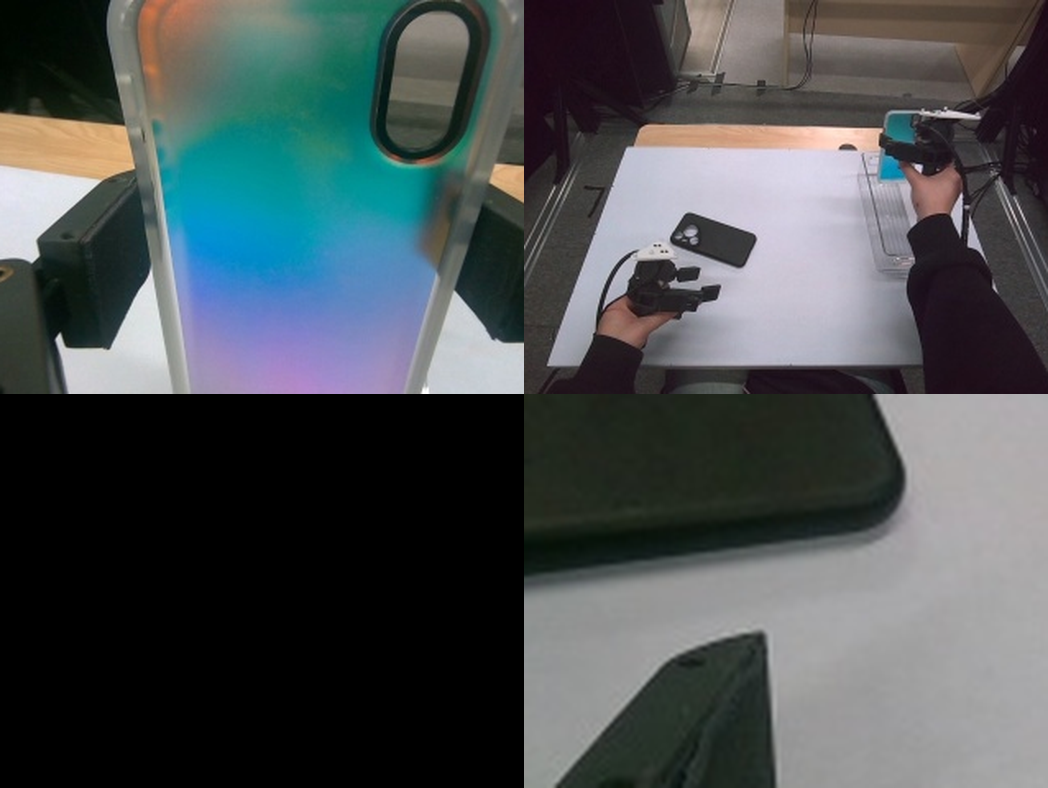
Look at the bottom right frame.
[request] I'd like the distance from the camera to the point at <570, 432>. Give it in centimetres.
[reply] 17.3
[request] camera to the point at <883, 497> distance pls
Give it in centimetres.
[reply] 18.2
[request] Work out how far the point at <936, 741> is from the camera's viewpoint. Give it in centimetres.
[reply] 16.5
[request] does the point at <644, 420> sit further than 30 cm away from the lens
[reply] no
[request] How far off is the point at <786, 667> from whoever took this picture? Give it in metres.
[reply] 0.167
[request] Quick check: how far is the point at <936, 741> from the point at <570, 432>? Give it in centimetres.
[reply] 8.8
